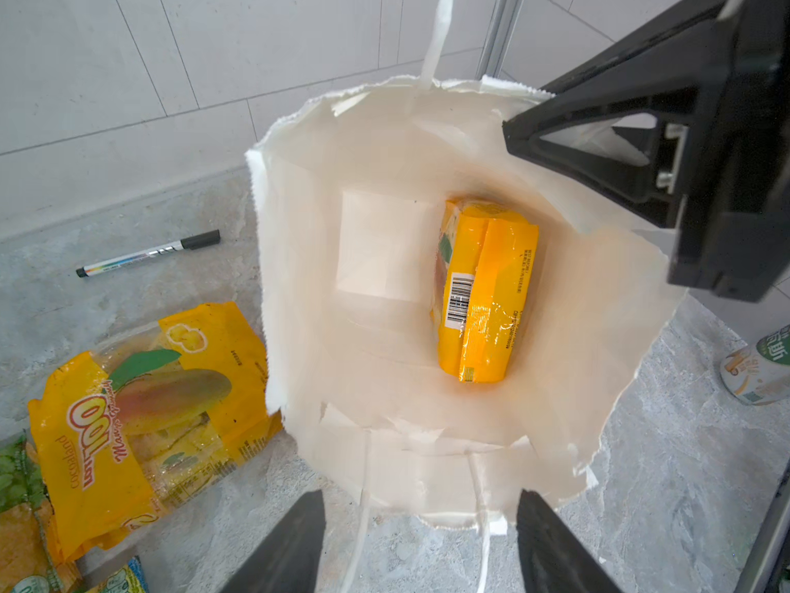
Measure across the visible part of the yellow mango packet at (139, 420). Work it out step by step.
Real span ≈ 13.8 cm
Edges: (96, 348), (187, 500)
Apparent span = √((187 - 96)² + (500 - 348)²) = 177 px
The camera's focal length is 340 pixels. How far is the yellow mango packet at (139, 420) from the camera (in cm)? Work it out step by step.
Depth = focal length × real span / apparent span = 340 × 13.8 / 177 = 26.5 cm
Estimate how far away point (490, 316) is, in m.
0.231
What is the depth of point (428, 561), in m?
0.299
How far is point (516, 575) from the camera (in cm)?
30.6
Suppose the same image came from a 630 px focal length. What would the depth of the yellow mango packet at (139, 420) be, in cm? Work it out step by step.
Depth = focal length × real span / apparent span = 630 × 13.8 / 177 = 49.1 cm
